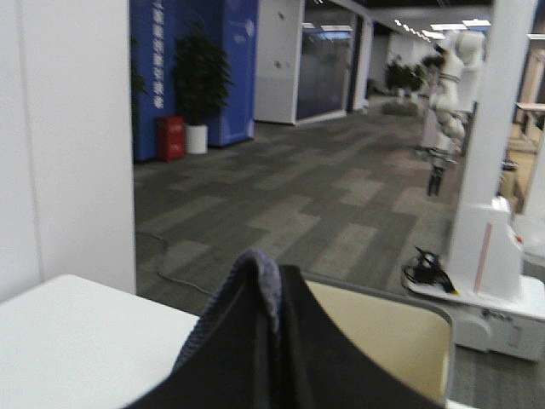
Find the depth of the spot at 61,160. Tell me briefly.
About 1.2m.
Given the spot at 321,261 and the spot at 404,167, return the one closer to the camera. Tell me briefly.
The spot at 321,261 is closer.
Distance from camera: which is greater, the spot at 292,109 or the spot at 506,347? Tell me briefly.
The spot at 292,109 is more distant.
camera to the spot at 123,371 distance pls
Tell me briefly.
It's roughly 0.8m from the lens.
